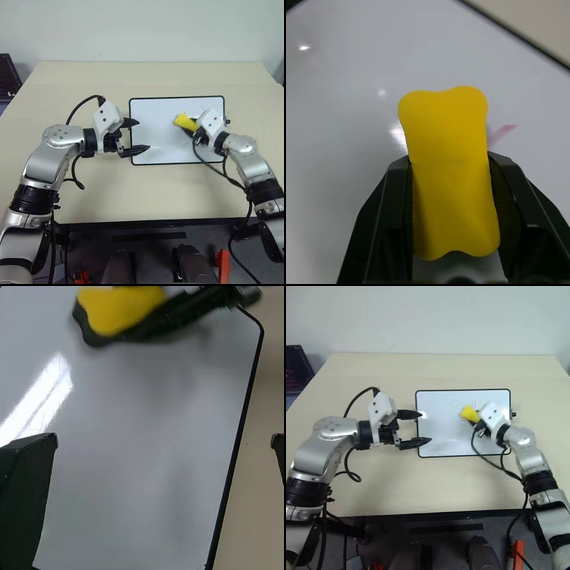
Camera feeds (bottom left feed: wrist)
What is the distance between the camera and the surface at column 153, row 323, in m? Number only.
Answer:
0.213
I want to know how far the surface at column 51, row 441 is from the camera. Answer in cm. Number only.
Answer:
10.0
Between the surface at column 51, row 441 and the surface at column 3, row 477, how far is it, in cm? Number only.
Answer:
3.2
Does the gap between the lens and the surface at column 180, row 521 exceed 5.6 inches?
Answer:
yep
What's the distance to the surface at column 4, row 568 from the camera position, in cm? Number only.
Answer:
6.6
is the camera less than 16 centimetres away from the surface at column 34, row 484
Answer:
yep
